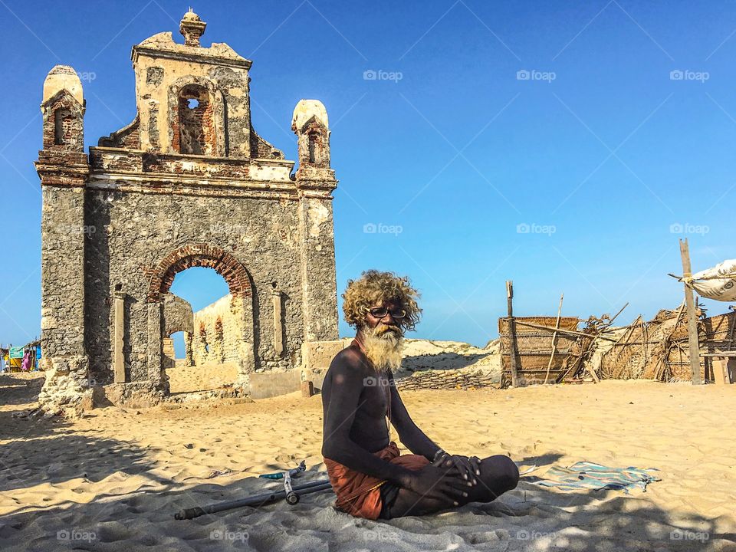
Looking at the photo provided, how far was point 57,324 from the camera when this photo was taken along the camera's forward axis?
36.8 ft

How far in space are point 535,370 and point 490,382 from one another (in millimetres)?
1257

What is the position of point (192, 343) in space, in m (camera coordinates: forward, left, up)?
(24.97, 8.15, -3.11)

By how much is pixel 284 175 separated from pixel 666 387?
33.8ft

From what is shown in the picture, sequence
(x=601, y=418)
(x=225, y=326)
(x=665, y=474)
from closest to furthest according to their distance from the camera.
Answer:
(x=665, y=474), (x=601, y=418), (x=225, y=326)

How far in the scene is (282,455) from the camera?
6090mm

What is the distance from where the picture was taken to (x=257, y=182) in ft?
43.3

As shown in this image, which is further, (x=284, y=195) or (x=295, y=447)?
(x=284, y=195)

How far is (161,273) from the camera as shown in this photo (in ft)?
40.2

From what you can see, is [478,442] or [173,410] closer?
[478,442]

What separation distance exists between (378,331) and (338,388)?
0.50 m

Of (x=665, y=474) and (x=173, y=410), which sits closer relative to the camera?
(x=665, y=474)

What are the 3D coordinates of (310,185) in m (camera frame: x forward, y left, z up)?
(13.36, 1.43, 2.23)

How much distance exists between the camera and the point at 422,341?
22672mm

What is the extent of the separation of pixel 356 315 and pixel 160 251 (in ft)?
32.3

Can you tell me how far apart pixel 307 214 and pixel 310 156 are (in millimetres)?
1543

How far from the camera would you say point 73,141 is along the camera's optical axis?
11.8 meters

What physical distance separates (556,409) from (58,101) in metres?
12.1

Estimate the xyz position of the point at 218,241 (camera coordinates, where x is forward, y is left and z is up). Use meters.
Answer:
(12.78, 3.54, 0.81)

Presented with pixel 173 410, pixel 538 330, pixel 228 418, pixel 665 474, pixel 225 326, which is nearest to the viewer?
pixel 665 474

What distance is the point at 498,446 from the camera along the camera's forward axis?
6.20 m

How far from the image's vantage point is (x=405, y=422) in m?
3.80

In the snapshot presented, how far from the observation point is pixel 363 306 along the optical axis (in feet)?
12.0
